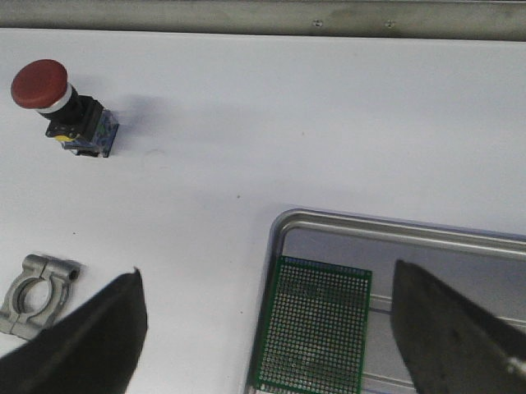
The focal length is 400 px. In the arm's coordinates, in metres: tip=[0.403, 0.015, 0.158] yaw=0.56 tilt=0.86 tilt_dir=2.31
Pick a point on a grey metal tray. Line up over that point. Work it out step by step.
Grey metal tray: at (394, 233)
Where the gripper would land: (319, 348)
Gap right in the picture ~ 0.056 m
Gap up in the picture ~ 0.066 m
Picture right, in the arm's axes = (cos(yaw), sin(yaw)) = (cos(0.56), sin(0.56)) = (0.847, 0.531)
Picture up, in the arm's axes = (-sin(yaw), cos(yaw)) = (-0.531, 0.847)
Move = gap right * picture right + gap up * picture up = 0.056 * (0.847, 0.531) + 0.066 * (-0.531, 0.847) = (0.012, 0.086) m
Goal = tip + move = (0.403, 0.015) + (0.012, 0.086) = (0.415, 0.101) m
Distance to move = sqrt(0.012**2 + 0.086**2) = 0.087 m
Already lined up (within 0.02 m)? 0.087 >= 0.02, so no
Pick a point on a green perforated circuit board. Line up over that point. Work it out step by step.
Green perforated circuit board: at (316, 324)
Where the gripper would land: (319, 348)
Gap right in the picture ~ 0.000 m
Gap up in the picture ~ 0.014 m
Picture right, in the arm's axes = (cos(yaw), sin(yaw)) = (cos(0.56), sin(0.56)) = (0.847, 0.531)
Picture up, in the arm's axes = (-sin(yaw), cos(yaw)) = (-0.531, 0.847)
Move = gap right * picture right + gap up * picture up = 0.000 * (0.847, 0.531) + 0.014 * (-0.531, 0.847) = (-0.007, 0.012) m
Goal = tip + move = (0.403, 0.015) + (-0.007, 0.012) = (0.396, 0.027) m
Distance to move = sqrt((-0.007)**2 + 0.012**2) = 0.014 m
Already lined up (within 0.02 m)? 0.014 < 0.02, so yes
